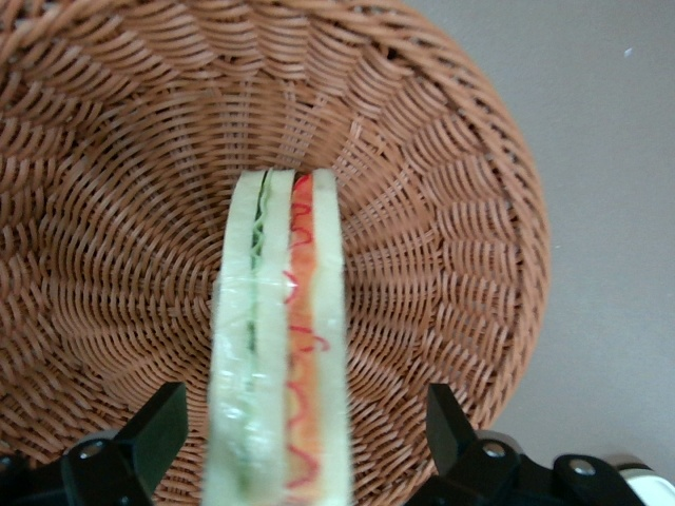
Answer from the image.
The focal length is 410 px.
Prompt: Depth to the spot at pixel (x=650, y=106), please. I need it in inches. Number only.
Response: 8.8

Prompt: How much extra depth does the spot at pixel (x=359, y=478) have over the sandwich near (x=280, y=337) (inches)? Number only.
Response: 3.6

Prompt: In this picture, how far from the camera is the spot at pixel (x=229, y=72) (inches)? Number only.
Response: 7.4

Prompt: Where in the image do you see the basket, and how far from the camera (in inches)?
Response: (x=444, y=159), 7.7 in

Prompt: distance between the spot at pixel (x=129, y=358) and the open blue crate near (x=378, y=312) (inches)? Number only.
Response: No open blue crate visible.

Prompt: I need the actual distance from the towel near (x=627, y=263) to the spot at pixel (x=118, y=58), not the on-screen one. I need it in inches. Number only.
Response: No towel visible.

